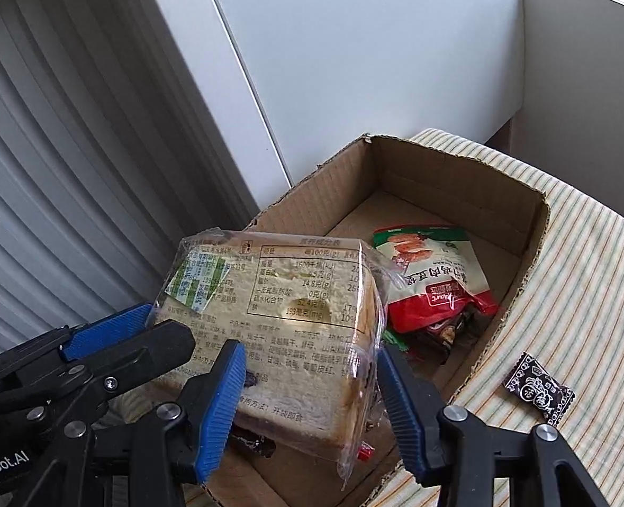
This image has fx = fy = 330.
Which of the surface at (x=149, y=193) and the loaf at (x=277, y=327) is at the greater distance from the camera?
The surface at (x=149, y=193)
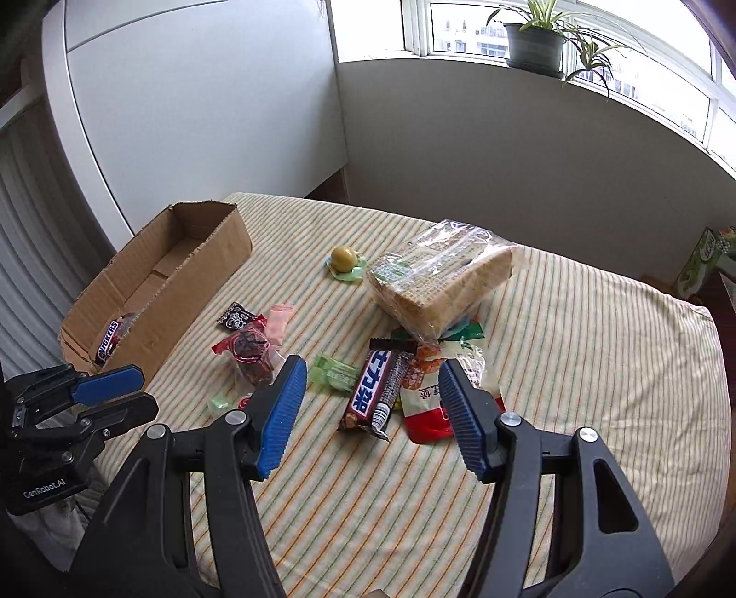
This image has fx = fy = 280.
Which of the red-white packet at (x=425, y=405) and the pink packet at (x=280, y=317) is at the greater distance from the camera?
The pink packet
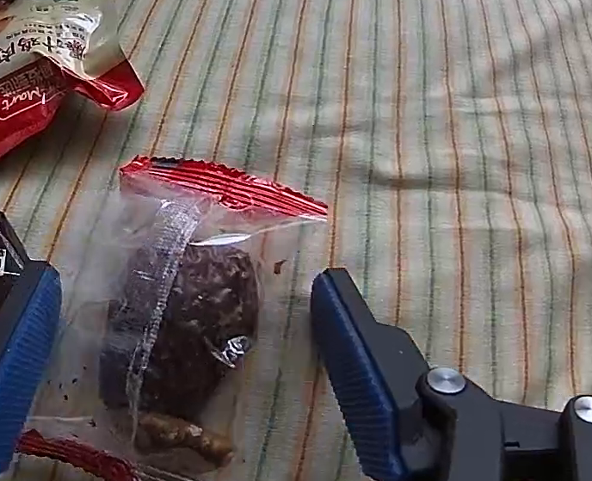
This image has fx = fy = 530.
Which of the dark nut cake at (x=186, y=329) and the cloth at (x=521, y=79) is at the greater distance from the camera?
The cloth
